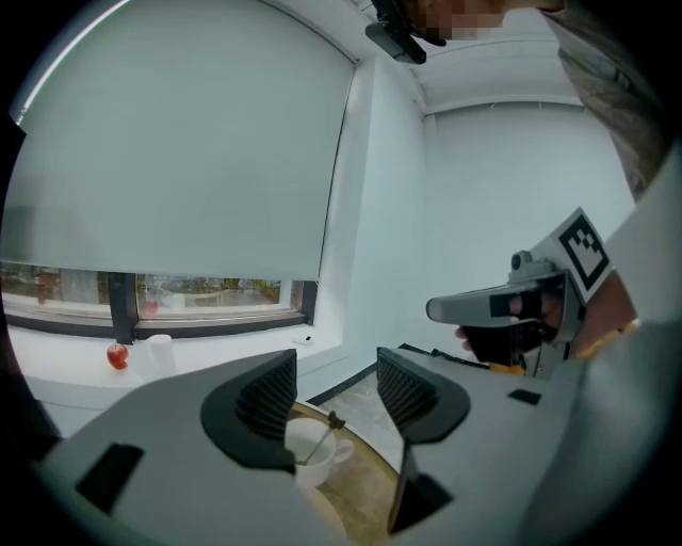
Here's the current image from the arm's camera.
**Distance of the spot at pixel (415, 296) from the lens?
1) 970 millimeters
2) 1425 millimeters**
2) 1425 millimeters

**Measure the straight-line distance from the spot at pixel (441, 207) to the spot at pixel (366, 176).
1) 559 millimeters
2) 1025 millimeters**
2) 1025 millimeters

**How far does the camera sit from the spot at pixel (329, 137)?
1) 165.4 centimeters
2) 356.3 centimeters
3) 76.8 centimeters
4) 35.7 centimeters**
3) 76.8 centimeters

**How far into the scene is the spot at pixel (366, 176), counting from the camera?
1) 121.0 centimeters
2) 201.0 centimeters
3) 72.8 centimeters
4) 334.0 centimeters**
3) 72.8 centimeters

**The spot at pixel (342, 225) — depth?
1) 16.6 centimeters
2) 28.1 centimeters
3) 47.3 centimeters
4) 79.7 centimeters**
4) 79.7 centimeters

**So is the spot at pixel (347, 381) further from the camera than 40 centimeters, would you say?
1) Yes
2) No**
1) Yes

